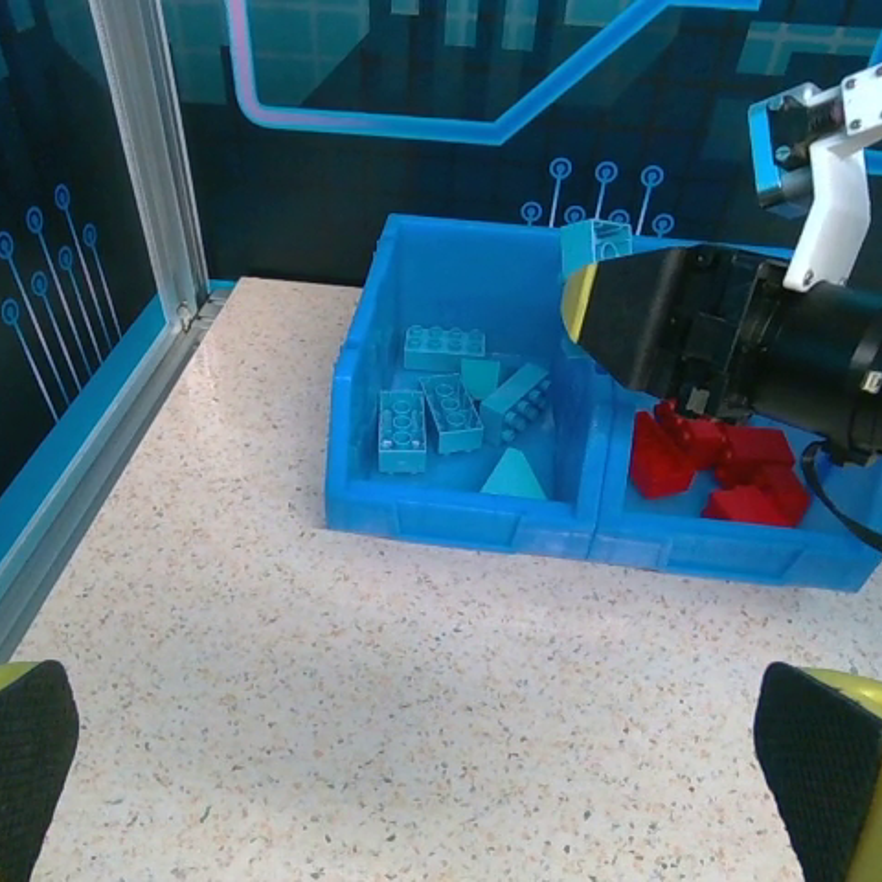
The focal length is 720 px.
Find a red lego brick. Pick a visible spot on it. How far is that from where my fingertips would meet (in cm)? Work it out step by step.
Where the fingertips would meet: at (415, 702), depth ≈ 9.3 cm
Red lego brick: at (746, 504), depth ≈ 43.3 cm
Forward = object depth − fingertip depth = 43.3 − 9.3 = 34.0 cm
Right of the fingertips ≈ 20.6 cm
Down from the fingertips ≈ 0.5 cm
Straight-line distance = √(forward² + right² + down²) = √(34.0² + 20.6² + 0.5²) = 39.8 cm
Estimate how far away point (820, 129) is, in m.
0.254
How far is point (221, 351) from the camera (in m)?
0.596
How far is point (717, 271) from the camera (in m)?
0.273
